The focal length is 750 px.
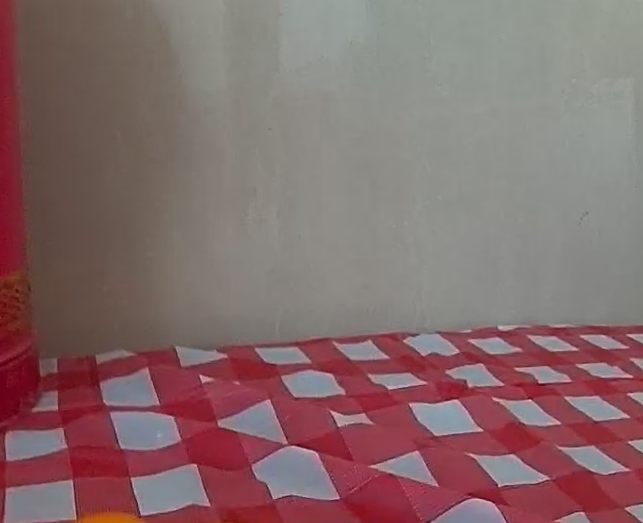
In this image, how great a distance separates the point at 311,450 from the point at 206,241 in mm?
221

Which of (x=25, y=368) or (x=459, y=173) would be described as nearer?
(x=25, y=368)

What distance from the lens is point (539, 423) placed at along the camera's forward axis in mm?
407

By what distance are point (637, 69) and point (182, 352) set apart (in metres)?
0.490

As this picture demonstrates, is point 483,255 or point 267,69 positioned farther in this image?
point 483,255

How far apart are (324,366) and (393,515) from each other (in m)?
0.191

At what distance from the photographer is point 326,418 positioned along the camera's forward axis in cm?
37.3

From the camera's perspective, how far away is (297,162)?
54.2 cm

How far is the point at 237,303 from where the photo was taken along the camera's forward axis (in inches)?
21.29

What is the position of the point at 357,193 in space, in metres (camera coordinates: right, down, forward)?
(0.028, -0.051, 0.562)

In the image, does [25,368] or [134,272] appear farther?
[134,272]

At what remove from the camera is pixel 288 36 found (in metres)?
0.527

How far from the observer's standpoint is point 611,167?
646 mm

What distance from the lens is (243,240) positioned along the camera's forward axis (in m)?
0.536

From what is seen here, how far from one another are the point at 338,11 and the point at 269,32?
0.184 feet

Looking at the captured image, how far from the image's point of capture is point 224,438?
346 mm

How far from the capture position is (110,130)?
0.492 meters

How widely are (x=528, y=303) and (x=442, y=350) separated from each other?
0.143m

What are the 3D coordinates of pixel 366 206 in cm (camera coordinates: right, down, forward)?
(3.4, -4.2, 56.6)

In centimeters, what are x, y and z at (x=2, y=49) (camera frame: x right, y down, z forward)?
(-15.8, -11.9, 35.7)

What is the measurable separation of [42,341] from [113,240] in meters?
0.086

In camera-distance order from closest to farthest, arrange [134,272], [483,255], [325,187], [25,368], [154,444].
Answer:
[154,444] → [25,368] → [134,272] → [325,187] → [483,255]

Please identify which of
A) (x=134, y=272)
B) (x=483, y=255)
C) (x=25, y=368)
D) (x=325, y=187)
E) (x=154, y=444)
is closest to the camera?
(x=154, y=444)
